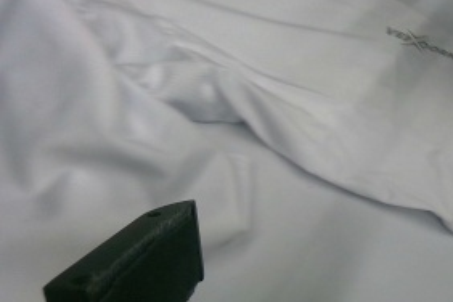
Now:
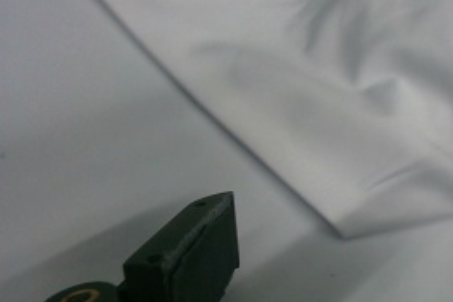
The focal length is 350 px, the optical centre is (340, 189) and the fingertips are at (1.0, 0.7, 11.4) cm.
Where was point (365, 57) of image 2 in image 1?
[28, 161]
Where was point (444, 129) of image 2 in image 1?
[137, 199]
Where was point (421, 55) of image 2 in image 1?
[76, 145]
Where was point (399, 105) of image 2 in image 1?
[70, 199]
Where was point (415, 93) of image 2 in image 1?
[91, 179]
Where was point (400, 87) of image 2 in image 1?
[74, 179]
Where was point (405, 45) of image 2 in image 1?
[59, 141]
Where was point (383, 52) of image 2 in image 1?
[42, 152]
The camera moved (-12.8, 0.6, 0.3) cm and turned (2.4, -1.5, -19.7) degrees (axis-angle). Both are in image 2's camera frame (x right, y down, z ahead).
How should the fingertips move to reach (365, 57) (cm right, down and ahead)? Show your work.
In image 1: (28, 161)
Lens distortion: small
Without the rotation = (28, 161) rotated by (-2.4, 1.5, 19.7) degrees = (71, 77)
Shift in x = 71 - 365 = -294 px
Pixels from centre = 71 - 340 = -269 px
Depth = (focal length * move right - pixels from centre * move ahead) / shift = (350 * (-12.8) - (-269) * 0.3) / (-294) = (-4480 - (-80.7)) / (-294) = -4399.3 / (-294) = 15.0 cm
Right of the camera = (x - centre x) * depth / focal length = (365 - 340) * 15.0 / 350 = 1.1 cm
Down from the camera = (y - centre y) * depth / focal length = (57 - 189) * 15.0 / 350 = -5.7 cm
Offset = (right, down, depth) - fingertips = (1.1, -5.7, 15.0) - (1.0, 0.7, 11.4) = (0.1, -6.4, 3.6) cm
Is that point where the fingertips would close? no
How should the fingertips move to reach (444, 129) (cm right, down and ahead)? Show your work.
In image 1: (137, 199)
Lens distortion: small
Without the rotation = (137, 199) rotated by (-2.4, 1.5, 19.7) degrees = (155, 147)
Shift in x = 155 - 444 = -289 px
Pixels from centre = 155 - 340 = -185 px
Depth = (focal length * move right - pixels from centre * move ahead) / shift = (350 * (-12.8) - (-185) * 0.3) / (-289) = (-4480 - (-55.5)) / (-289) = -4424.5 / (-289) = 15.3 cm
Right of the camera = (x - centre x) * depth / focal length = (444 - 340) * 15.3 / 350 = 4.5 cm
Down from the camera = (y - centre y) * depth / focal length = (129 - 189) * 15.3 / 350 = -2.6 cm
Offset = (right, down, depth) - fingertips = (4.5, -2.6, 15.3) - (1.0, 0.7, 11.4) = (3.5, -3.3, 3.9) cm
Is that point where the fingertips would close? no
